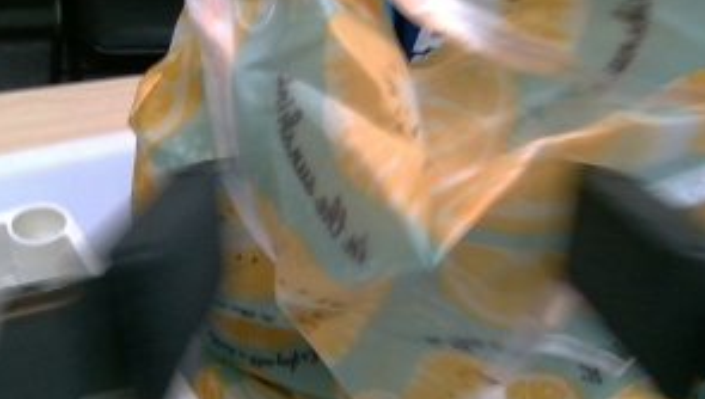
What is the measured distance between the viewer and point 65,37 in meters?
0.898

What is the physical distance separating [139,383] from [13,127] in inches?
13.12

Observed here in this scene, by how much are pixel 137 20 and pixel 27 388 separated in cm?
98.0

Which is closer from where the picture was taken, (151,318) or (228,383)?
(151,318)

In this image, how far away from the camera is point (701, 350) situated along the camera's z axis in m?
0.072

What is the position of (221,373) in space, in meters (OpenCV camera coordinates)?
(-0.054, 0.072, 0.214)

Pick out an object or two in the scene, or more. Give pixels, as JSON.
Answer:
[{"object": "bag", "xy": [431, 221]}]

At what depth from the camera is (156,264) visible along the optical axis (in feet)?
0.245

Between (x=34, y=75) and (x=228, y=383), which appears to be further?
(x=34, y=75)

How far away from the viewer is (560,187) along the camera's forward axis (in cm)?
9.7

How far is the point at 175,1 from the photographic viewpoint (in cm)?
99.7

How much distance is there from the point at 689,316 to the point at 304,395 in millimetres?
168

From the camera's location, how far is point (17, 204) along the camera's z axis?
0.280m

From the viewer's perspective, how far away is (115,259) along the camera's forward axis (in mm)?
73

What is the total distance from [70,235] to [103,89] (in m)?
0.267

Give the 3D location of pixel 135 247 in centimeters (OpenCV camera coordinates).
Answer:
(-3.1, 0.7, 7.5)

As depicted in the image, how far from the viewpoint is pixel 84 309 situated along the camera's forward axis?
6.9 cm
